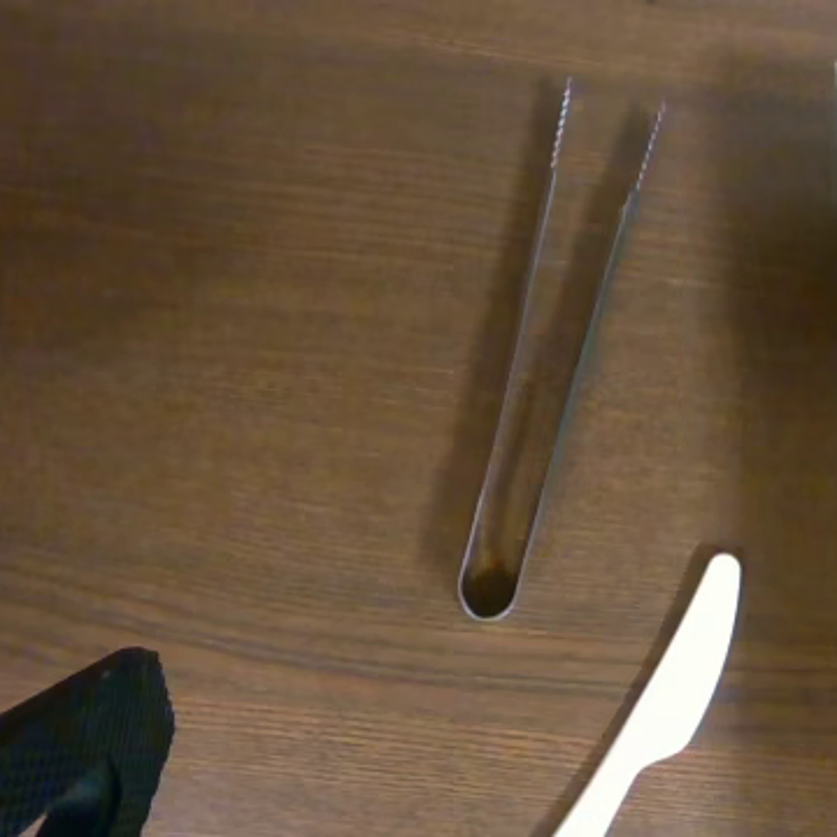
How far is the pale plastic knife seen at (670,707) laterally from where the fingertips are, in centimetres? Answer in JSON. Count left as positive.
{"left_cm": -5.1}
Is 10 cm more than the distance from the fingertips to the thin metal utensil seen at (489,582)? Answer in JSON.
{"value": false}
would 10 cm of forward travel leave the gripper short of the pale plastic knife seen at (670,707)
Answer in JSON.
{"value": true}
